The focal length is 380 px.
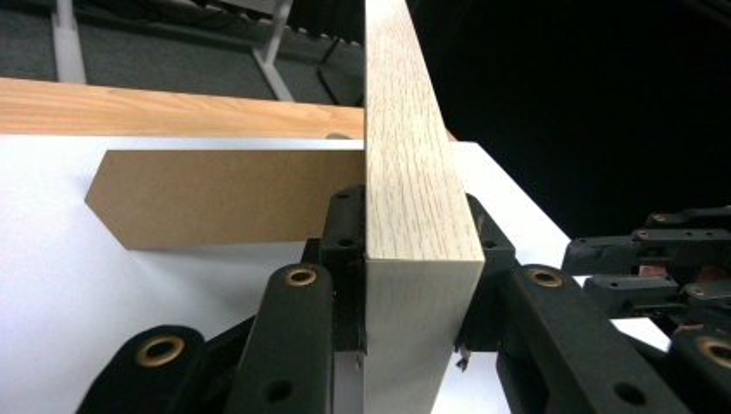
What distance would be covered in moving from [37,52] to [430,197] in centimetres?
161.9

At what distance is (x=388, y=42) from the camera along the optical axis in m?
0.181

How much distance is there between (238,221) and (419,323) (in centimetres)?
18.6

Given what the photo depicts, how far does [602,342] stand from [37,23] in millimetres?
1830

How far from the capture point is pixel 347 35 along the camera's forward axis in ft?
8.115

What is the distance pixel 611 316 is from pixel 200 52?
183.3cm

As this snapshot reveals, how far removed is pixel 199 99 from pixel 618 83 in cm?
103.8

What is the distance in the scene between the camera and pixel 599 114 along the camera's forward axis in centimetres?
101.6

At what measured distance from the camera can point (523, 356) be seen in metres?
0.071

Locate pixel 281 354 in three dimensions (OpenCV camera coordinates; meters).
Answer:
(-0.012, 0.021, 0.053)

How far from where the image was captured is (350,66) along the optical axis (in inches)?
89.73

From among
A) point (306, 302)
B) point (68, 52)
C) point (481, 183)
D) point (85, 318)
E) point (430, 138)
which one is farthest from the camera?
point (68, 52)

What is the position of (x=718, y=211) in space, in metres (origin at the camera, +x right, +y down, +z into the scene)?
(0.214, 0.002, 0.226)

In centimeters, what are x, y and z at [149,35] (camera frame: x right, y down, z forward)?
(-90.7, -72.1, 155.5)

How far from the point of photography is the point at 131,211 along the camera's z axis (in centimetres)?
23.4

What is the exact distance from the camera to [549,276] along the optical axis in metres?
0.073

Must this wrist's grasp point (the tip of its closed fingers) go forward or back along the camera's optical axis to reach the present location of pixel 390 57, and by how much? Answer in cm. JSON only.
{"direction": "forward", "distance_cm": 5.4}

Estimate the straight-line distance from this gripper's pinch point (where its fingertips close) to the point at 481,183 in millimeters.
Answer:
435

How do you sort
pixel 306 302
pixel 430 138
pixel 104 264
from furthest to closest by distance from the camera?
1. pixel 104 264
2. pixel 430 138
3. pixel 306 302

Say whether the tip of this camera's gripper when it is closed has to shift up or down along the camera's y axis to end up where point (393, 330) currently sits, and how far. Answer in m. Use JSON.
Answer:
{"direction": "down", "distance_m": 0.024}

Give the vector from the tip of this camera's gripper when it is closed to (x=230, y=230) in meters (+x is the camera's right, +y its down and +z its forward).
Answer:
(-0.097, 0.013, 0.128)

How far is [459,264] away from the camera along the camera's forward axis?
0.068 metres

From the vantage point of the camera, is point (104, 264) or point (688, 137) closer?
point (104, 264)

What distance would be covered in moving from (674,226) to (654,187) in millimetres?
875

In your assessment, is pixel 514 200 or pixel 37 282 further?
pixel 514 200

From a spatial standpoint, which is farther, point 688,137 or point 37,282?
point 688,137

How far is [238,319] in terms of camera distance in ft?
0.766
